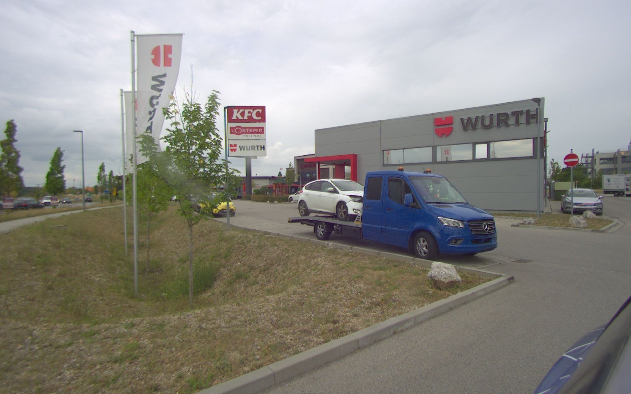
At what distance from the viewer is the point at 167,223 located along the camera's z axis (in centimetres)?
2623

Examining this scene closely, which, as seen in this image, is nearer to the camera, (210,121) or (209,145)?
(210,121)

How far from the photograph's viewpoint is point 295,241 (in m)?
11.3

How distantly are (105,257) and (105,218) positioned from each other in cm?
1807

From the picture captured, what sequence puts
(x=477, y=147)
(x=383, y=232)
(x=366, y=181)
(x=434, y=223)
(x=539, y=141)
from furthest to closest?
(x=477, y=147) > (x=539, y=141) > (x=366, y=181) > (x=383, y=232) > (x=434, y=223)

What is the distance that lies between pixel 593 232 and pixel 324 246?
926cm

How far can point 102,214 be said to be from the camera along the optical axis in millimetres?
30950

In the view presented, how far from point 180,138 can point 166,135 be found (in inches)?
41.8

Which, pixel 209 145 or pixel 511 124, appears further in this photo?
pixel 511 124

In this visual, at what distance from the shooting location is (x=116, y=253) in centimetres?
1569

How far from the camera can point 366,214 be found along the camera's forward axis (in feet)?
31.7

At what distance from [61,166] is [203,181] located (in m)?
36.4

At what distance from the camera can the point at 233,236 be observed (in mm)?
14158

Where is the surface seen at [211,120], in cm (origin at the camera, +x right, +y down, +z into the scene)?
(-255, -179, 832)

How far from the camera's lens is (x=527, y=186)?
1959 cm

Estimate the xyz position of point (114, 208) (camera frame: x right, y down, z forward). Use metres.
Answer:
(-22.88, 1.73, 37.90)

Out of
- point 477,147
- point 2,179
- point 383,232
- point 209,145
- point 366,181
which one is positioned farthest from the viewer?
point 2,179

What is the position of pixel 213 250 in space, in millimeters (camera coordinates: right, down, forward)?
(-3977, 2218, 13270)

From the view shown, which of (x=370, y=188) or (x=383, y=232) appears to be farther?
(x=370, y=188)

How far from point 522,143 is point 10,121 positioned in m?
36.4

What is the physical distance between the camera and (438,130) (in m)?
22.3

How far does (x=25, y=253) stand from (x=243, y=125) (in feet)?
208

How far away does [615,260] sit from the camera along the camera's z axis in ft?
24.2
